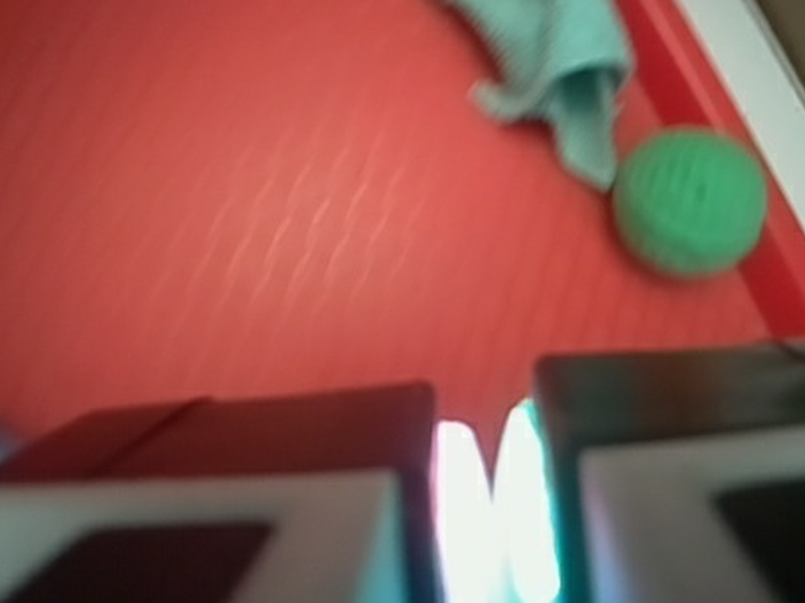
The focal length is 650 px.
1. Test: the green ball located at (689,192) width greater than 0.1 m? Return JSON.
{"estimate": false}
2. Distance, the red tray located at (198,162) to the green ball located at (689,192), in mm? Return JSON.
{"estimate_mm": 134}
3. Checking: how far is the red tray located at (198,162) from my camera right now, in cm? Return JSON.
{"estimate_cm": 17.8}
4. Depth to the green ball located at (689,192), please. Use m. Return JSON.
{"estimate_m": 0.171}
